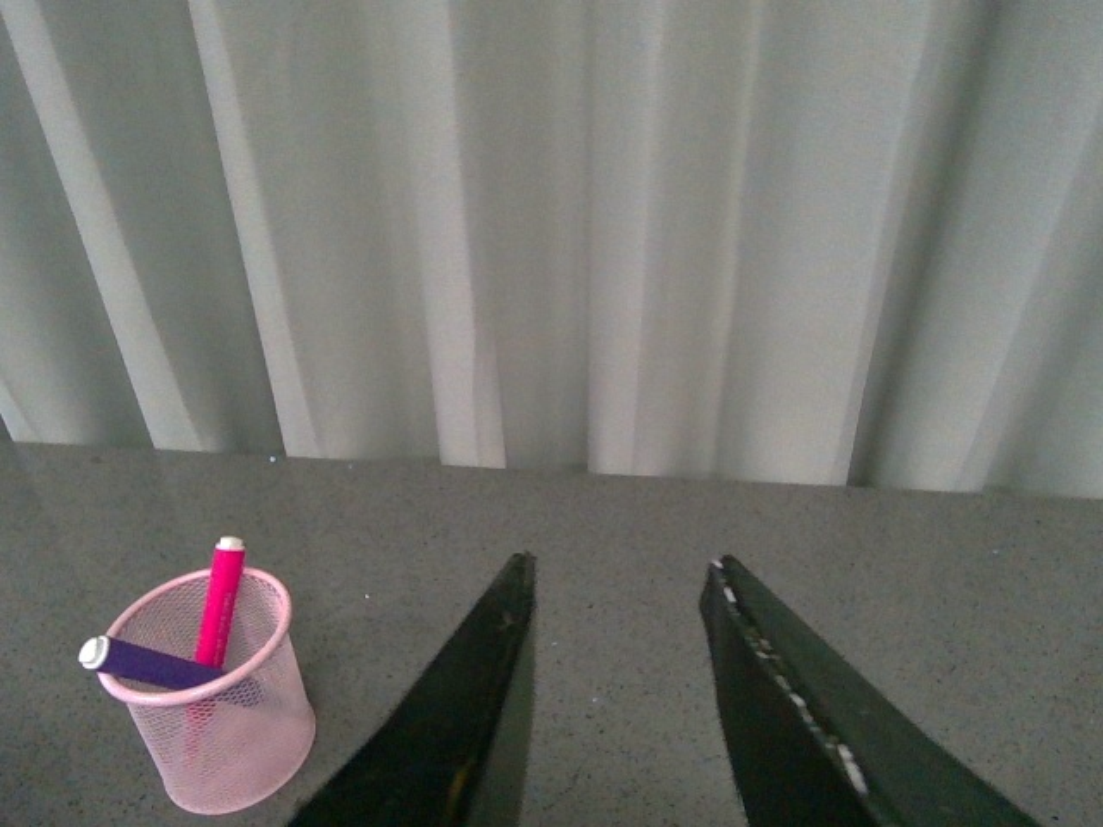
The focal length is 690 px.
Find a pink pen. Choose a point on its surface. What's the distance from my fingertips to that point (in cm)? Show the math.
Where the fingertips would meet: at (605, 576), depth ~ 10.0 cm
Pink pen: at (228, 564), depth ~ 34.7 cm
Ahead = object depth - fingertip depth = 34.7 - 10.0 = 24.7 cm
Right of the fingertips ~ -17.2 cm
Down from the fingertips ~ 5.0 cm
Straight-line distance = sqrt(ahead**2 + right**2 + down**2) = sqrt(24.7**2 + (-17.2)**2 + 5.0**2) = 30.5 cm
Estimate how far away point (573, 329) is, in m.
0.601
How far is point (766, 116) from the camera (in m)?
0.491
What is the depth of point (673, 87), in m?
0.472
